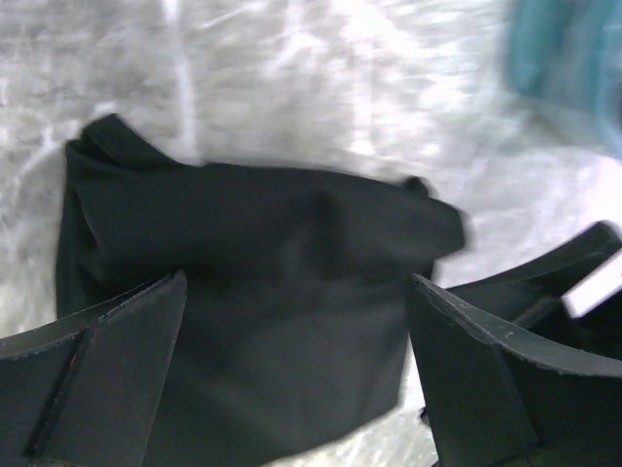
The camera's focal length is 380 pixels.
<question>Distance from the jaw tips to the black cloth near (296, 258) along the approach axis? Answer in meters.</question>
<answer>0.043 meters.</answer>
